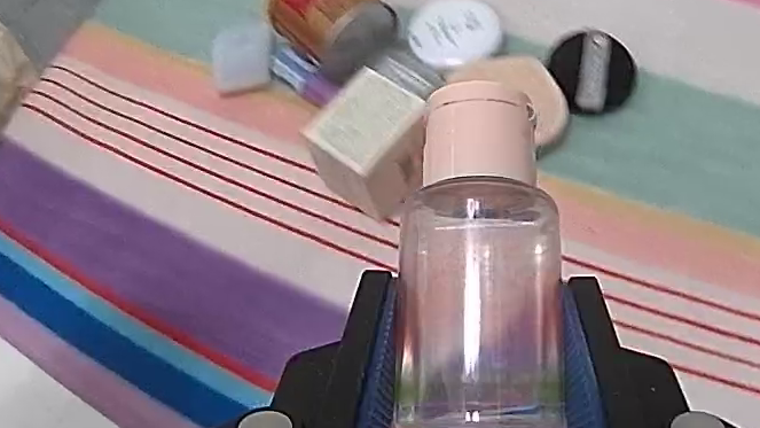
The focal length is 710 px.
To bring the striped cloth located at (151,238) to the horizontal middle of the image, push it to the right.
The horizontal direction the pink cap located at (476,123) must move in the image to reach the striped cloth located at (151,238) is left.
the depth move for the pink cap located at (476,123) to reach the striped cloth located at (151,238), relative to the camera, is farther
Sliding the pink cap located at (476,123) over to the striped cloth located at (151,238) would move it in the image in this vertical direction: down.
